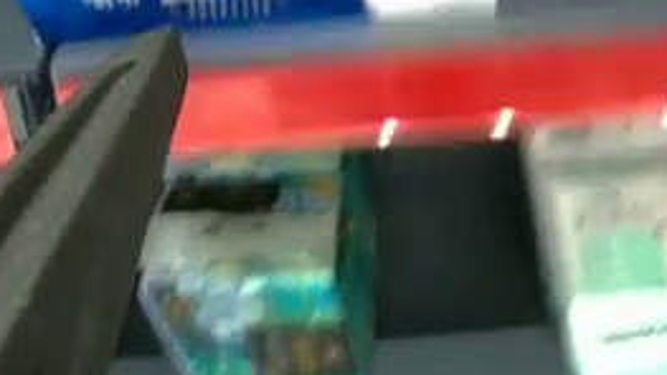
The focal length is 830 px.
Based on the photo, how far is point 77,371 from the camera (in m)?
0.097

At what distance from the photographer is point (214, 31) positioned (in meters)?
0.414

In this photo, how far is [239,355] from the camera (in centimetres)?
66.8

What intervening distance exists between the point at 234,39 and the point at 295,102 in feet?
0.145

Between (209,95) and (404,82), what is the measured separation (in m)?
0.092

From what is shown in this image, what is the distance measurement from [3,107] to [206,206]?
20.8 centimetres

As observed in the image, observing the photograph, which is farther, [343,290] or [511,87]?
[343,290]

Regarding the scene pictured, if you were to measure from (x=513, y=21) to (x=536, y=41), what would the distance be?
0.73 inches

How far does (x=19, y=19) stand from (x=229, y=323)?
27.1cm

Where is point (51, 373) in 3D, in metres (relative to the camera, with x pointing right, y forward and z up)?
(-0.028, 0.090, -0.018)

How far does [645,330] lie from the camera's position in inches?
26.49

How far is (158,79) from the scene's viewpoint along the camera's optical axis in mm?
119

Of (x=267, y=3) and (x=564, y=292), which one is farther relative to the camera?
(x=564, y=292)

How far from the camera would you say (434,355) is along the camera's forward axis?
77.0 centimetres

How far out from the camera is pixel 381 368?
2.534ft

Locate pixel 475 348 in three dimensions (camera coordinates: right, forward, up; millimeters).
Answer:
(130, 767, -145)

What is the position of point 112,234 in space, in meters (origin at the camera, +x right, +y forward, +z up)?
(-0.026, 0.105, -0.005)

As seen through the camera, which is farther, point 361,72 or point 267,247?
point 267,247

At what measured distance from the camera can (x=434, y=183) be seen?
822 millimetres

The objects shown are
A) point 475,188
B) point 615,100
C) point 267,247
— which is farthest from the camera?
point 475,188

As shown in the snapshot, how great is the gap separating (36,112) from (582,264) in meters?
0.465

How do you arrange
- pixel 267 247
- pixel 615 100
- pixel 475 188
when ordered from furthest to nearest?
1. pixel 475 188
2. pixel 267 247
3. pixel 615 100

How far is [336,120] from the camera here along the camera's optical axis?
1.315ft
